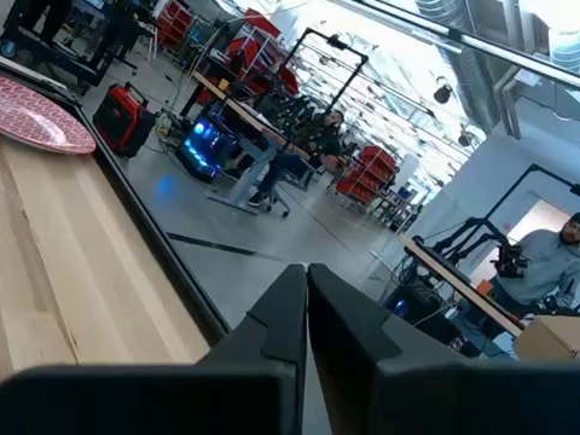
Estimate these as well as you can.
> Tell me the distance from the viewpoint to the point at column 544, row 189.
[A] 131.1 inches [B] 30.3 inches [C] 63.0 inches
A
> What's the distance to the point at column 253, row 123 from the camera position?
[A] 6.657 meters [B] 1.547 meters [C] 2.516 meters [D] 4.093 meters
C
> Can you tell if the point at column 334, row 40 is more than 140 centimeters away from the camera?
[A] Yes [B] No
A
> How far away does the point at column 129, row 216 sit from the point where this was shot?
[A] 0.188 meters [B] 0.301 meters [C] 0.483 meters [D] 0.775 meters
C
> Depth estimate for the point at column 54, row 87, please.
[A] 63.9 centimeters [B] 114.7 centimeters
A
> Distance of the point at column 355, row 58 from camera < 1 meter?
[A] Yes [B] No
B
